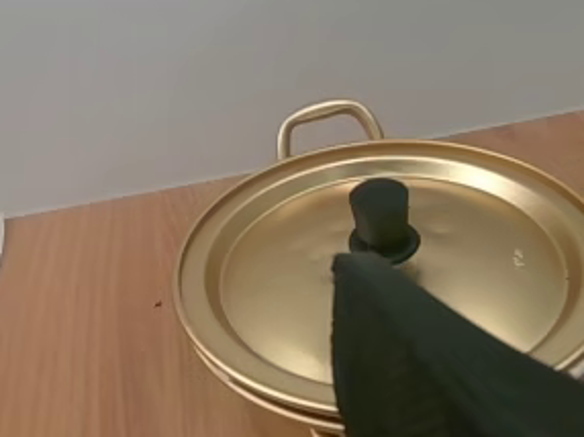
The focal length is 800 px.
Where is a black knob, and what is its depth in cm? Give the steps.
Position in the image: (376, 215)
Edges: (354, 223), (409, 223)
Size in pixels = 409 - 354 = 55 px
True size ≈ 2.1 cm
Distance from the camera = focal length · true size / size in pixels = 800 · 2.1 / 55 = 30.5 cm
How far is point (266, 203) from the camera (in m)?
0.372
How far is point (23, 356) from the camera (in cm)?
41.1
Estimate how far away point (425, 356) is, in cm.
8.3
